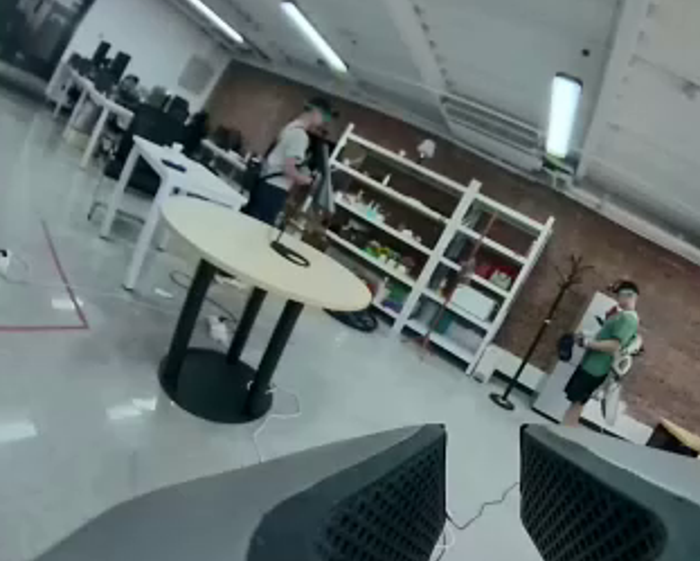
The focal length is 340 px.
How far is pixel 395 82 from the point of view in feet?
14.270

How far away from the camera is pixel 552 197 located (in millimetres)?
3587

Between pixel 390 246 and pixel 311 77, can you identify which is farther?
pixel 311 77

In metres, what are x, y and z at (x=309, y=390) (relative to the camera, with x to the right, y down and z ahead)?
(-0.251, 0.634, 2.004)

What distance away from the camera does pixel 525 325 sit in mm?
3713

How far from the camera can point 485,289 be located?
11.796 ft

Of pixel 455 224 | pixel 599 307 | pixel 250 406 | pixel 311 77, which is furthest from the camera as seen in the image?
pixel 311 77

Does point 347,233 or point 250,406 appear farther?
point 347,233

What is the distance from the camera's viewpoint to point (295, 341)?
2.550 m

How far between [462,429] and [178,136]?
12.319 feet

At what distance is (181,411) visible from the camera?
1404 mm

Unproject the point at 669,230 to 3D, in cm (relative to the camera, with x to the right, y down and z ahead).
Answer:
(380.1, -60.3, 283.3)

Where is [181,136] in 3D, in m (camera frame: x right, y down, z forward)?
(-1.789, -1.408, 3.395)

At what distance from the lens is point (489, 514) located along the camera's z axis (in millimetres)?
1439

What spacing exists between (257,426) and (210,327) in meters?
0.790

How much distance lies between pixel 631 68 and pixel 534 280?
2708 millimetres

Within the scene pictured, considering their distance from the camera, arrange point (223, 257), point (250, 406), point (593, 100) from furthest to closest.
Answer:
point (593, 100) → point (250, 406) → point (223, 257)

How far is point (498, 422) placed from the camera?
2.571 meters

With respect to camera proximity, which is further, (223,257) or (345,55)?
(345,55)

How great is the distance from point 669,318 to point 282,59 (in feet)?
23.241

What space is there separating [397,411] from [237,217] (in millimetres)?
1509

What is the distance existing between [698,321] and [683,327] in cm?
23.4

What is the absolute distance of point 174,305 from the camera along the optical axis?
215.6 centimetres
